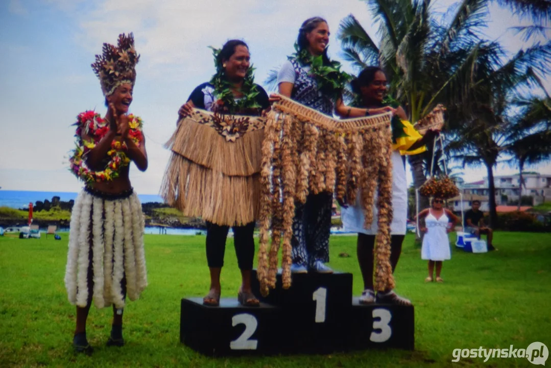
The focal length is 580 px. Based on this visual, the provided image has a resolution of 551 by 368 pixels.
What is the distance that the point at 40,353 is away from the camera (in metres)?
3.18

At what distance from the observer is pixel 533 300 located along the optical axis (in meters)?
6.00

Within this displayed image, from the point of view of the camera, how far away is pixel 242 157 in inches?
131

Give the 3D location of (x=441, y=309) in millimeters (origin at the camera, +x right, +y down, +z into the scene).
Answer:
(1511, 1138, 5262)

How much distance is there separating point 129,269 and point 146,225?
17.7 ft

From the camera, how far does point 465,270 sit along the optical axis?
973 centimetres

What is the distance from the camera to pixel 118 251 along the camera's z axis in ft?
10.7

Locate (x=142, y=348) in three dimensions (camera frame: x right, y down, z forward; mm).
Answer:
(-775, 958, 3371)

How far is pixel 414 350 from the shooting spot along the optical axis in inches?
143

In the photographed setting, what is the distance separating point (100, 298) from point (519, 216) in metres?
20.3

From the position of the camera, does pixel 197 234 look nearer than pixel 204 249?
No

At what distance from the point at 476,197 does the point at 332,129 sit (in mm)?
26356

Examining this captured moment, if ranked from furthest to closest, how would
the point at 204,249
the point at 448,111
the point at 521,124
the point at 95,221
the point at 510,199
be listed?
the point at 510,199
the point at 521,124
the point at 448,111
the point at 204,249
the point at 95,221

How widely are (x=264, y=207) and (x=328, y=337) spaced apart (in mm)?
893

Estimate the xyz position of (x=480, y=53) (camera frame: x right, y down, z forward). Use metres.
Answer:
(4.35, -2.76, 12.33)

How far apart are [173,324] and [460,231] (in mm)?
11668

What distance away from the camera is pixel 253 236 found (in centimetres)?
342

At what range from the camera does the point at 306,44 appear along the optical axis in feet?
11.8

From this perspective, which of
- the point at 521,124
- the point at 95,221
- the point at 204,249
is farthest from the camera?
the point at 521,124

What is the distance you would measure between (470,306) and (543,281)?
11.1 feet

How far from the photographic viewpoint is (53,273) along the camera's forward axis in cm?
674

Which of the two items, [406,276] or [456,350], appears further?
[406,276]
